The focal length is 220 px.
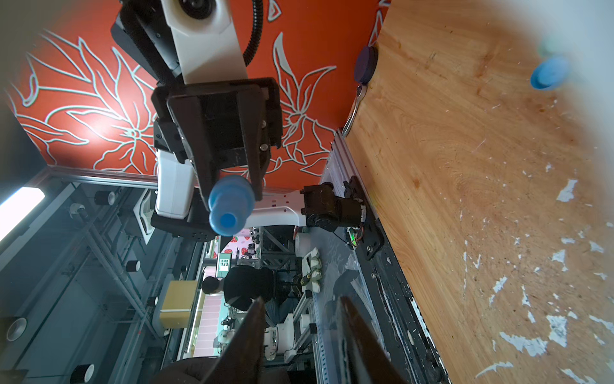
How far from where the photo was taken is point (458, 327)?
0.886 ft

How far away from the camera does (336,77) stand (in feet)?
1.978

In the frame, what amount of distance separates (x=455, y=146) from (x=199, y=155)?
322mm

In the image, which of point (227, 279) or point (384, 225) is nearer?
point (384, 225)

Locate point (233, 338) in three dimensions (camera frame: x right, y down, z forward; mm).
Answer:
(-22, 47, 71)

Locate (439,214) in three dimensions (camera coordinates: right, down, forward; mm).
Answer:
(201, 37, 310)

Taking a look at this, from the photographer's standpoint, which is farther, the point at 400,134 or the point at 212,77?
the point at 400,134

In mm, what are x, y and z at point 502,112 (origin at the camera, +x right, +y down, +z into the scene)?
(229, -79, 244)

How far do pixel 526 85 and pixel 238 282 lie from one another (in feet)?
7.132

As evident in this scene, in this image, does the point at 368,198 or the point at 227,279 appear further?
the point at 227,279

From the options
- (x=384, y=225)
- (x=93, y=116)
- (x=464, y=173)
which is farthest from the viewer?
(x=93, y=116)

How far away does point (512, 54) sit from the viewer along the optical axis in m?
0.239

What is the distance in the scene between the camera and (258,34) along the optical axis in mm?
173

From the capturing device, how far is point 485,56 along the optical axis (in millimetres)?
268

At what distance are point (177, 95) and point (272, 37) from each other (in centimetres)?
47.3

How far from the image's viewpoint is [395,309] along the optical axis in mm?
382

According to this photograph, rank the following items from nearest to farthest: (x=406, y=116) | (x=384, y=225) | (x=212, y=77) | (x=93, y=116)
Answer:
(x=212, y=77) → (x=406, y=116) → (x=384, y=225) → (x=93, y=116)

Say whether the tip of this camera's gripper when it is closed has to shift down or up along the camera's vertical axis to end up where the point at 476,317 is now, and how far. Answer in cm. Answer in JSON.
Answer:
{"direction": "down", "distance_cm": 9.2}

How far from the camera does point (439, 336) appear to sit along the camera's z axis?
11.54 inches

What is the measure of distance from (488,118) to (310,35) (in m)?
0.445

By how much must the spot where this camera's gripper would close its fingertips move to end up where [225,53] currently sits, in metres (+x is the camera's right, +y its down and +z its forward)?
(-0.057, -0.144, 0.067)

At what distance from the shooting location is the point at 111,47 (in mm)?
497

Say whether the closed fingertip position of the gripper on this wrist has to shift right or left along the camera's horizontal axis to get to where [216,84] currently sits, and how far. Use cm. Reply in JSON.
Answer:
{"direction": "left", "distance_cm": 6.8}

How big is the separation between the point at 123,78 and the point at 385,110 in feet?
2.081

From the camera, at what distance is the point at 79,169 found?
66.7 centimetres

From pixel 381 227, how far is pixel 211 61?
401mm

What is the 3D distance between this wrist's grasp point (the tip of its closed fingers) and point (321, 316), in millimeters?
716
